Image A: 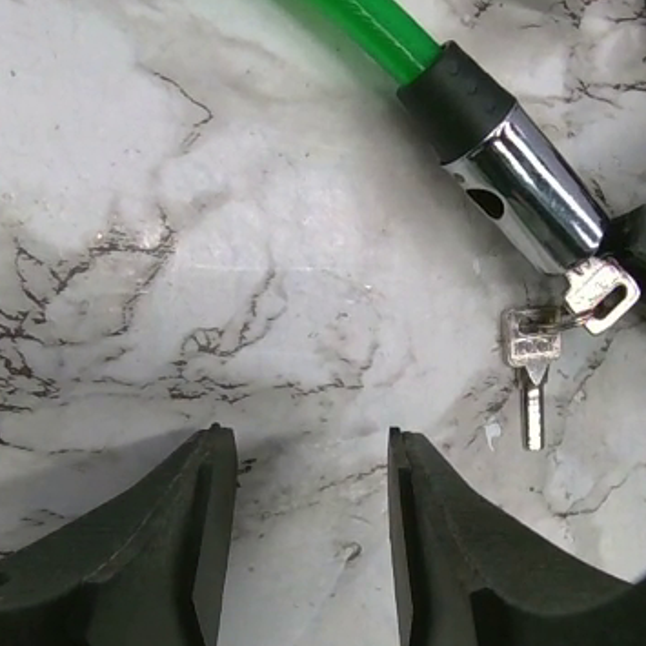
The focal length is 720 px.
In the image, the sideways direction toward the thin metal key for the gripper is right.
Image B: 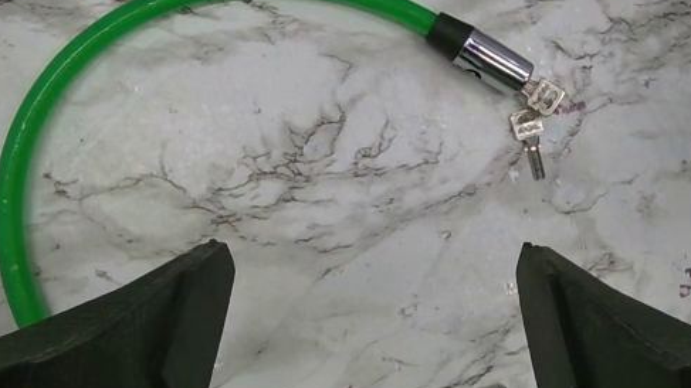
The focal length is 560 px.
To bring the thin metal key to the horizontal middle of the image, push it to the left.
